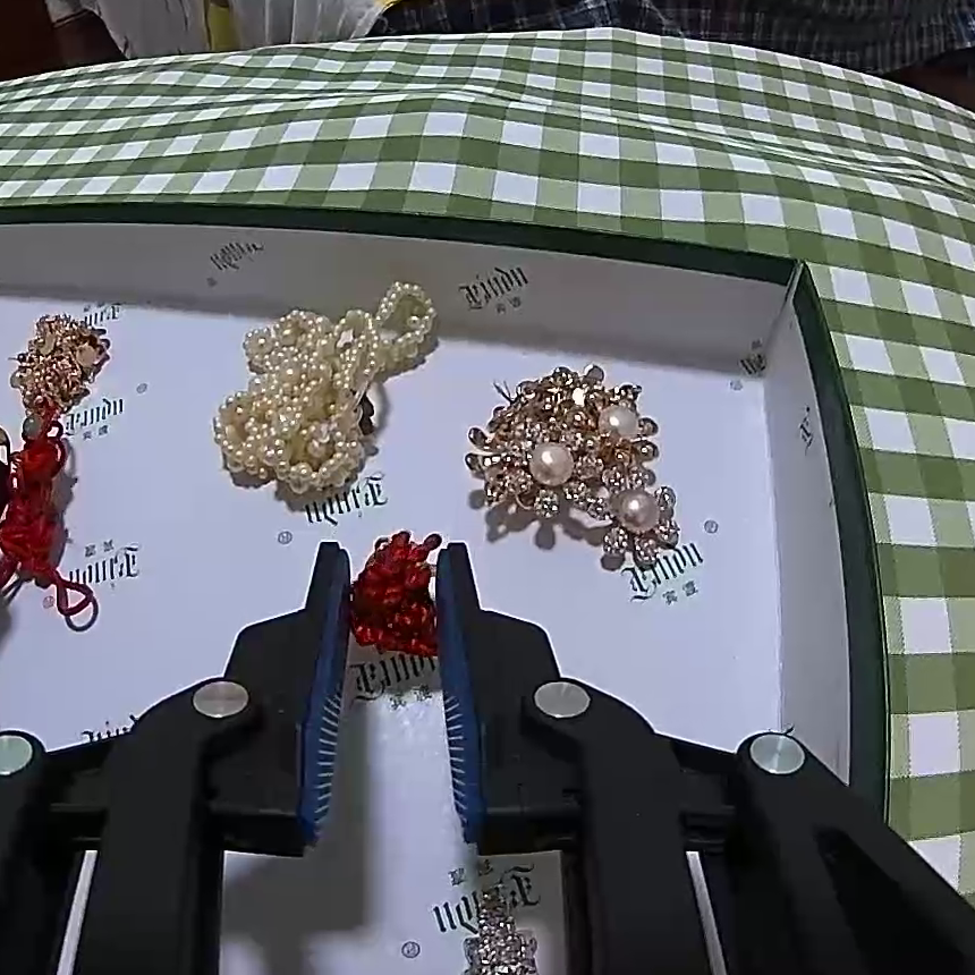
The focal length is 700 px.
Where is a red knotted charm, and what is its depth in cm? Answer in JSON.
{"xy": [389, 601], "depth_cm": 12.0}
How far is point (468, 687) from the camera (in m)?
0.08
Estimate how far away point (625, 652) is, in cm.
12.6
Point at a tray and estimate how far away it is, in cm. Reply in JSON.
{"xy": [747, 632], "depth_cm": 12.4}
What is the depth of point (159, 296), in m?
0.20
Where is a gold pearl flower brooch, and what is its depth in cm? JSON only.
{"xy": [565, 442], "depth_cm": 14.8}
